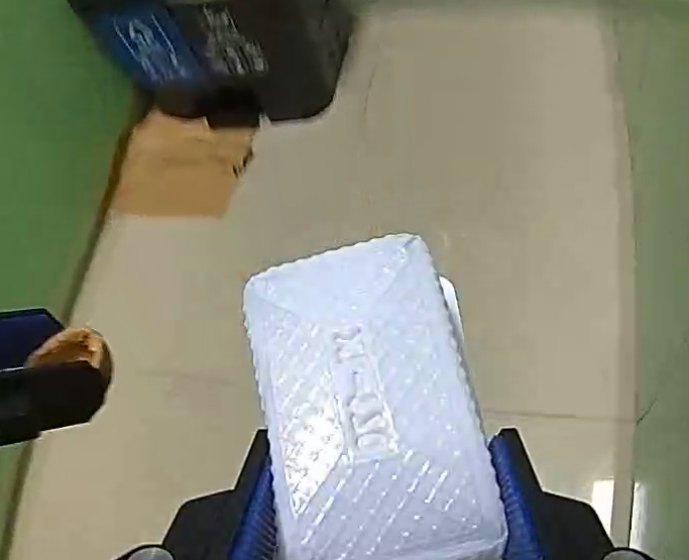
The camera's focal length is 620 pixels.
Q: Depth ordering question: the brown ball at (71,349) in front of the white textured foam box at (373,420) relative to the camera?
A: No
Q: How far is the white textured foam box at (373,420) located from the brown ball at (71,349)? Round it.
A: 0.09 meters
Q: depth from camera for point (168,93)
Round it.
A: 1.09 meters
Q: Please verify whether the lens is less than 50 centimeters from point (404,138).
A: No
